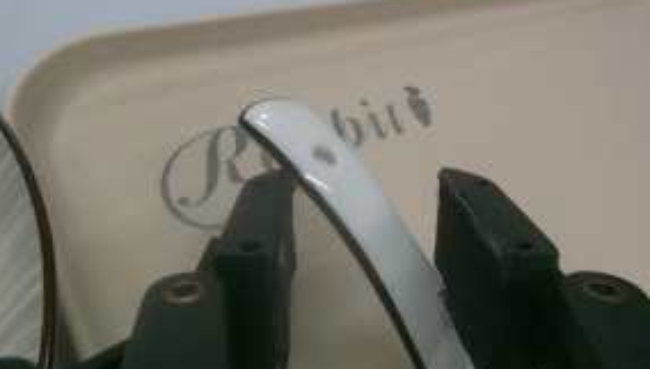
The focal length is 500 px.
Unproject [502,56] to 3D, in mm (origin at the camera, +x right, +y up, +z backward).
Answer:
(77, 56, -217)

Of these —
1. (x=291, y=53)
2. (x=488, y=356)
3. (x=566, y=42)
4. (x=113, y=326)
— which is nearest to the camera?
(x=488, y=356)

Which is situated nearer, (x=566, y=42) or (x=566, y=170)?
(x=566, y=170)

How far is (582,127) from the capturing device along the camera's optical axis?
0.20 meters

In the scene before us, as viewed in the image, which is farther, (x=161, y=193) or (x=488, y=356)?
(x=161, y=193)

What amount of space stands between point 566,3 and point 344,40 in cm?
15.5

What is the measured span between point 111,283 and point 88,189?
27 millimetres

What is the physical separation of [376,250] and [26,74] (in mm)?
101

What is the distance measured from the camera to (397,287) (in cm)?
8.8

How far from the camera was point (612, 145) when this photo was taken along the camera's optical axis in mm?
200

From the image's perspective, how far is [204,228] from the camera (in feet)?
0.41

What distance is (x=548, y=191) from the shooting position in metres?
0.17

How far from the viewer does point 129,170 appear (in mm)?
128

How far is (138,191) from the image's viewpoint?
0.411 feet

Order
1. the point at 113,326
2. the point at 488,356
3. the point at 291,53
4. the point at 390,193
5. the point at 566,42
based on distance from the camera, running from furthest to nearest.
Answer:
the point at 566,42 → the point at 291,53 → the point at 390,193 → the point at 113,326 → the point at 488,356

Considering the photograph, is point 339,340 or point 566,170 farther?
point 566,170

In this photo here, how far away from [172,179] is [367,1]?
110 millimetres

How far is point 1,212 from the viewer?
0.09 m

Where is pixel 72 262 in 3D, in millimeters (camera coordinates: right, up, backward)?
(-56, -17, -108)

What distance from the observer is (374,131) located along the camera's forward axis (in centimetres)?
16.4

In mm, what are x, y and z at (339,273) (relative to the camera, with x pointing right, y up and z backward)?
(4, -23, -128)

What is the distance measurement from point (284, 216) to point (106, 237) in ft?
0.17

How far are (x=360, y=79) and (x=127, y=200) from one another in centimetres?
9.3
